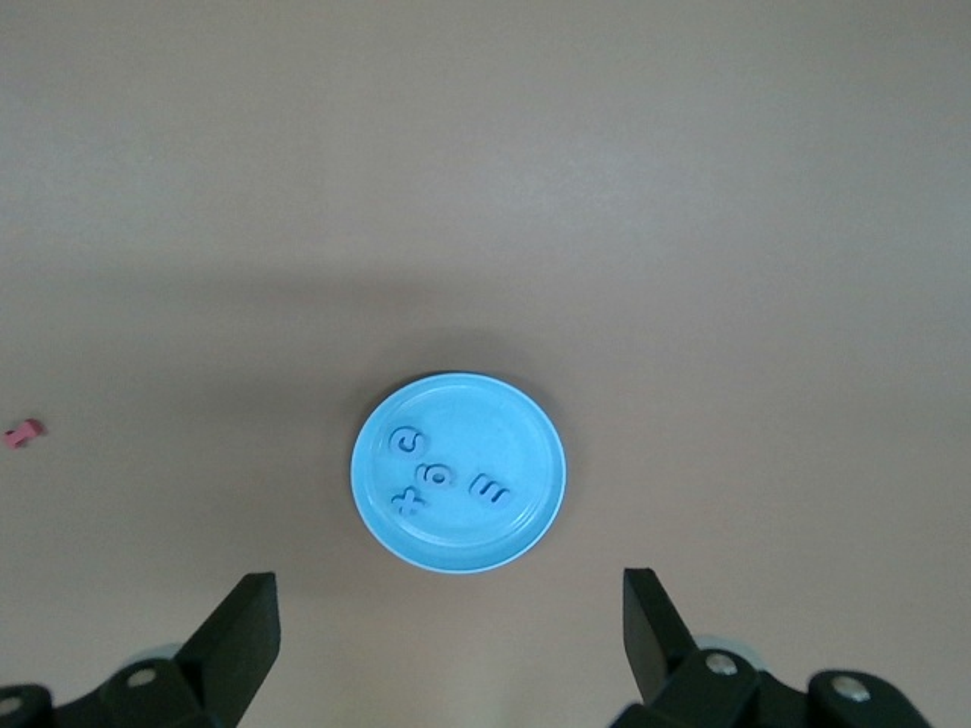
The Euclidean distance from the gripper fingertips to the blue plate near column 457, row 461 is 39.8 cm.
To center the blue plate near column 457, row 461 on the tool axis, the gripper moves 1.5 cm to the left and 7.7 cm down.
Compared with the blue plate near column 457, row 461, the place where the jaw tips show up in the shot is lower.
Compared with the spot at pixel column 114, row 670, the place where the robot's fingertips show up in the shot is higher.
